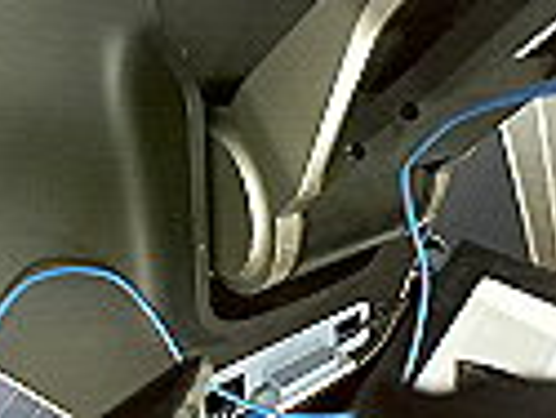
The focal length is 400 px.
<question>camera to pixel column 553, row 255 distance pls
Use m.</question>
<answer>approximately 1.817 m</answer>
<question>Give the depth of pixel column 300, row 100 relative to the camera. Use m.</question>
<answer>approximately 0.200 m</answer>
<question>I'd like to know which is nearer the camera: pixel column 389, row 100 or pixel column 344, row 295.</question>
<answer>pixel column 389, row 100</answer>
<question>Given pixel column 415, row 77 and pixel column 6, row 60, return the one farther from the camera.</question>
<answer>pixel column 6, row 60</answer>
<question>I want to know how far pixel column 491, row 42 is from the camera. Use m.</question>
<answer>approximately 0.152 m</answer>
